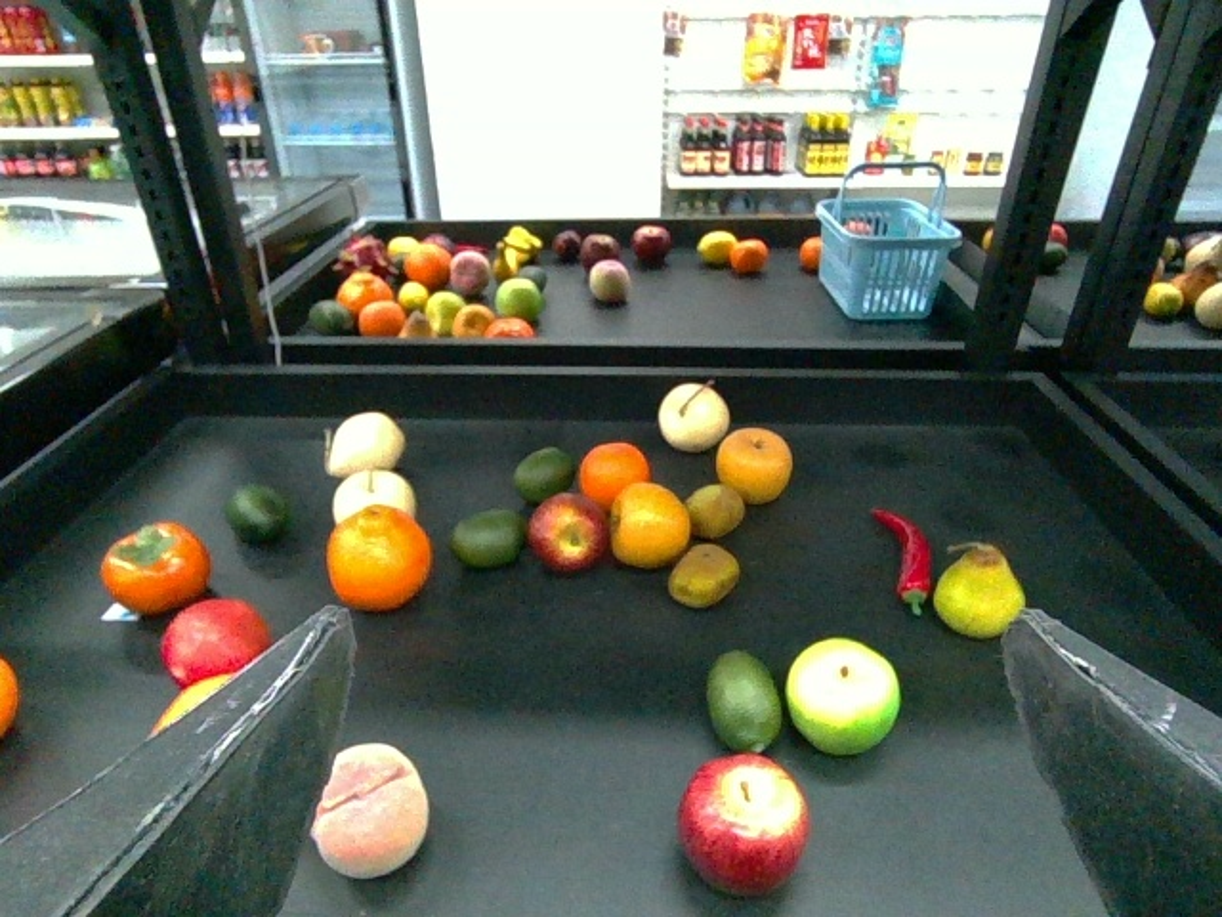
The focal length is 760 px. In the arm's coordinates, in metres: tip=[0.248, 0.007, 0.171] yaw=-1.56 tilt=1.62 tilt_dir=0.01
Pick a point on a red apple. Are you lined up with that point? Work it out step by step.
Red apple: at (745, 816)
Going straight down, the gripper lands: below the picture
Offset right in the picture ≈ 0.065 m
Offset up in the picture ≈ 0.237 m
Picture right, in the arm's axes = (cos(yaw), sin(yaw)) = (cos(-1.56), sin(-1.56)) = (0.011, -1.000)
Picture up, in the arm's axes = (-sin(yaw), cos(yaw)) = (1.000, 0.011)
Move = offset right × picture right + offset up × picture up = 0.065 × (0.011, -1.000) + 0.237 × (1.000, 0.011) = (0.238, -0.062) m
Target = tip + move = (0.248, 0.007) + (0.238, -0.062) = (0.486, -0.055) m
Distance to move = √(0.238² + (-0.062)²) = 0.246 m
Lined up (within 0.02 m)? 0.246 ≥ 0.02, so no
